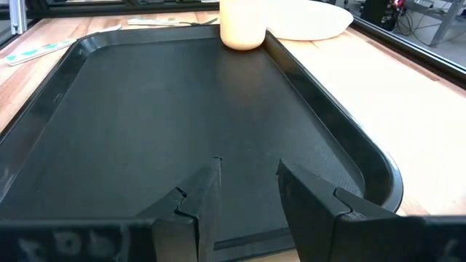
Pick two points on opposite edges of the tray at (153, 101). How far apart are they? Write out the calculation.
Physical size ≈ 37.1 cm
Edge pixels: (16, 115), (396, 168)
Size in pixels = sqrt((396 - 16)^2 + (168 - 115)^2) = 384 px
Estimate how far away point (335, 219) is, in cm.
5.9
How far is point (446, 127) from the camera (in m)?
0.278
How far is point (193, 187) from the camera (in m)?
0.075
